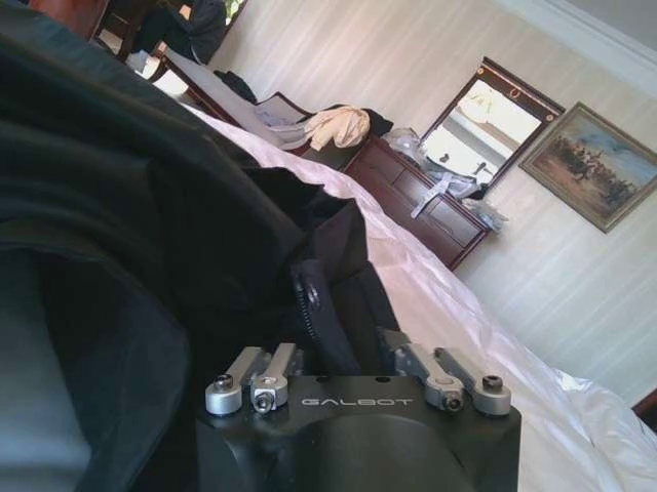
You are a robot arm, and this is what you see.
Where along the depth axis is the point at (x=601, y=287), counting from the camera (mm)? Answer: ~2990mm
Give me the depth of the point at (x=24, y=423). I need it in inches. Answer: ~7in
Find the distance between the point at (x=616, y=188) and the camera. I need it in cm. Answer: ~294cm
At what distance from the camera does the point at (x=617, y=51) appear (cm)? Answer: ~294cm
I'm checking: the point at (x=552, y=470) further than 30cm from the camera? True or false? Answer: true
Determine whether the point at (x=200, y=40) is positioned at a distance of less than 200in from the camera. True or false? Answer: true
